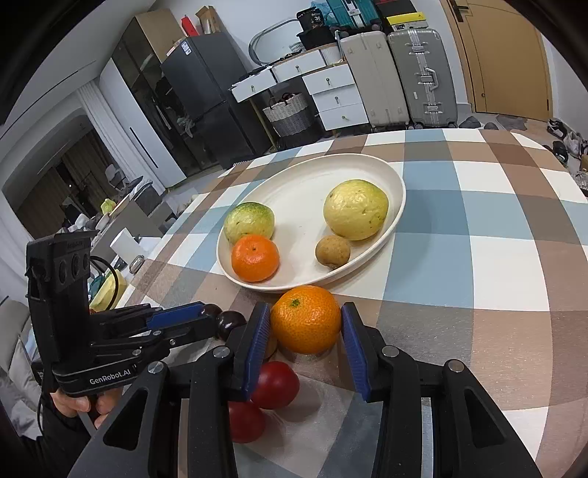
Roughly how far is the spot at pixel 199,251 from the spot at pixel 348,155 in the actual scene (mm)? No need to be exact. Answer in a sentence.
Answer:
It's about 232 millimetres.
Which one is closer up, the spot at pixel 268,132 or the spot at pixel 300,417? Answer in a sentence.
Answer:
That's the spot at pixel 300,417.
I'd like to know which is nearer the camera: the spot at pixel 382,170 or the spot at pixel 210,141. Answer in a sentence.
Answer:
The spot at pixel 382,170 is closer to the camera.
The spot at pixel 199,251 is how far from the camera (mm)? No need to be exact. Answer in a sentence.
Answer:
That's 291 millimetres.
